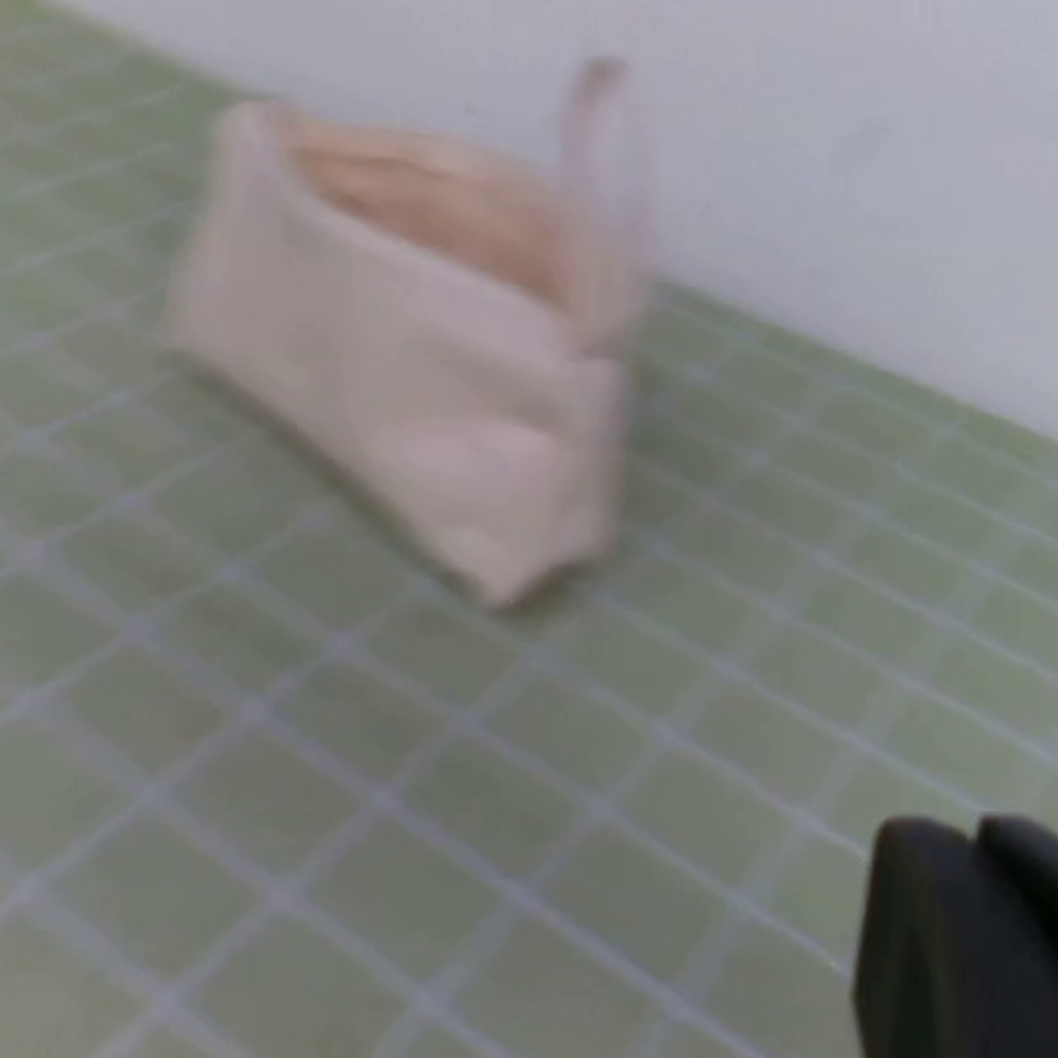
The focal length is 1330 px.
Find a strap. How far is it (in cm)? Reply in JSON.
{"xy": [607, 263], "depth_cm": 38.3}
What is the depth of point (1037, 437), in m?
0.59
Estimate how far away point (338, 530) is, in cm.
46.3
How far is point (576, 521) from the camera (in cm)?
43.4
